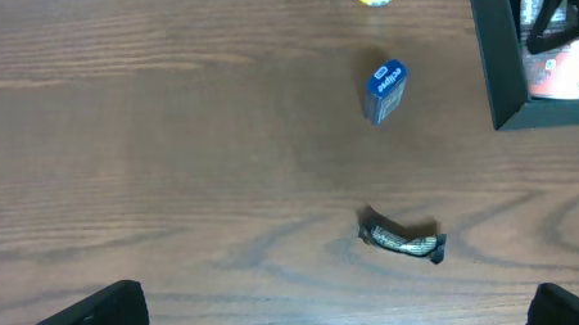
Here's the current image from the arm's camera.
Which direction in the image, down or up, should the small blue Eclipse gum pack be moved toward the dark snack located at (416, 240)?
down
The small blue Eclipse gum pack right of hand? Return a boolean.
true
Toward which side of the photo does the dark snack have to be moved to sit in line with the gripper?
left
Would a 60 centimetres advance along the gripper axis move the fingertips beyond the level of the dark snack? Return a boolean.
true
